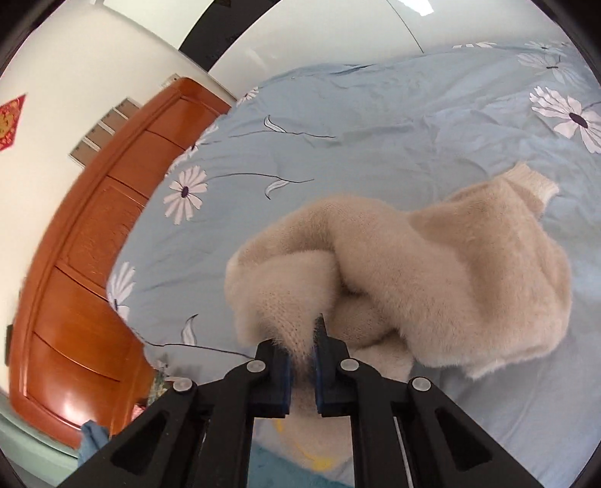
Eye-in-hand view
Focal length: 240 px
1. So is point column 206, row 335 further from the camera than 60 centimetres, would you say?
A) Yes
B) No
B) No
